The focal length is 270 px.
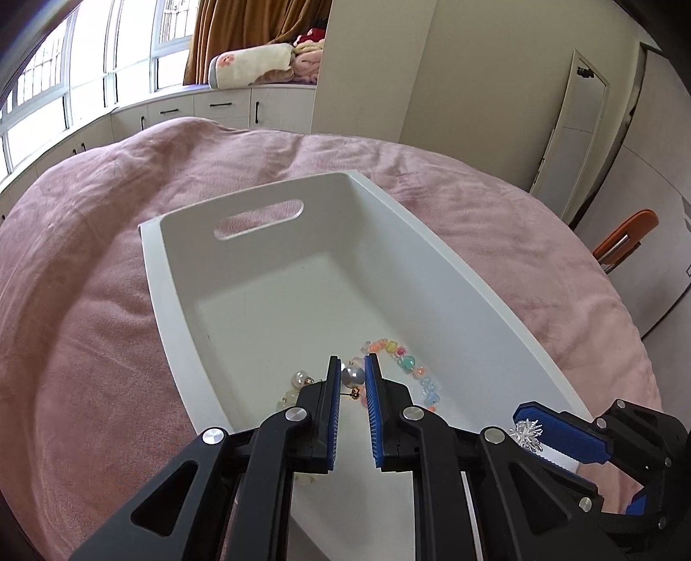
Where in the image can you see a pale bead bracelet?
[298, 381]

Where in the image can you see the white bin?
(172, 276)

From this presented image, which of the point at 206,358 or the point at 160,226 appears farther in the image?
the point at 206,358

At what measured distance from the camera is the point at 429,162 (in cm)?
50.7

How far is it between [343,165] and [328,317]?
0.325m

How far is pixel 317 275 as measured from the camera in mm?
263

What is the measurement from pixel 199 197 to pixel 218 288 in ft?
0.516

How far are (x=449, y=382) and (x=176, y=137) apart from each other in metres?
0.586

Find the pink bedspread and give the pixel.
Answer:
(86, 302)

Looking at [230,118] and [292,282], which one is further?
[230,118]

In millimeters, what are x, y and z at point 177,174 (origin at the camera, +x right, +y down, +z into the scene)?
(-278, -202, 332)

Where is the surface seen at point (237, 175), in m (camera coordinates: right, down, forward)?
(-0.165, -0.183, 0.342)

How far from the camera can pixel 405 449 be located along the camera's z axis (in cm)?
6.8

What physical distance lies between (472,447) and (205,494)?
0.257 ft

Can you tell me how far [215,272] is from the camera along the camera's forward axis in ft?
0.674

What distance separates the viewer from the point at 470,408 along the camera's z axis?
7.67 inches

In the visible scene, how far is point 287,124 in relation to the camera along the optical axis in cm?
116.2

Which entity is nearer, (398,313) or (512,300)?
(398,313)

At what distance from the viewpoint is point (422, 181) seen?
0.436 m

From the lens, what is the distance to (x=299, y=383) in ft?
0.628

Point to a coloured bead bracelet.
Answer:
[406, 362]

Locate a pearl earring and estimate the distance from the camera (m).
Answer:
(351,376), 0.111 m
